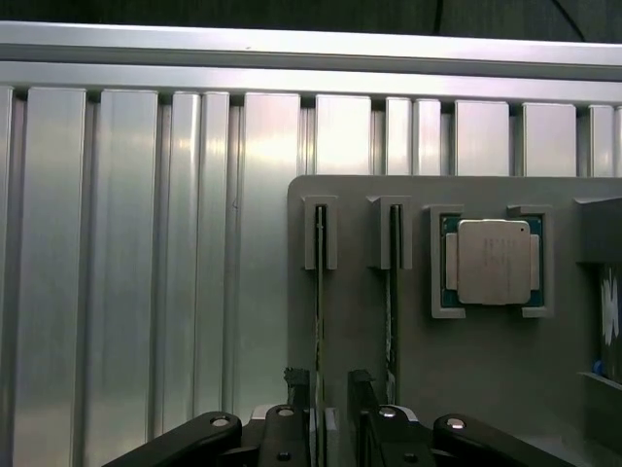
Question: I want to know how far the processor chip at (494, 261) is from the camera. Answer in cm. Roughly is fine. Just the number.
Answer: 19

Question: I want to know how far the spot at (140, 143) is from the camera. Answer in cm. Roughly is fine. Just the number.
Answer: 21

Question: I want to know how far the ram at (319, 293) is from the camera. Answer in cm. Roughly is fine. Just the number.
Answer: 18

Question: I want to know how far the grey holder at (355, 310) is from the camera. Answer in cm. Roughly is fine. Just the number.
Answer: 20

Question: I want to know how far the spot at (67, 17) is from the camera. Answer in cm. Roughly is fine. Just the number.
Answer: 104

Question: I want to know how far the spot at (466, 223) is from the camera. Answer in cm. Roughly is fine. Just the number.
Answer: 19

Question: Distance of the spot at (181, 142) relative to the processor chip at (494, 261) in cm? Roughly is fine. Just the number.
Answer: 18

Question: Based on this photo, what's the distance between the grey holder at (355, 310) and the ram at (319, 293) in cm? Roughly is fine. Just the number.
Answer: 3

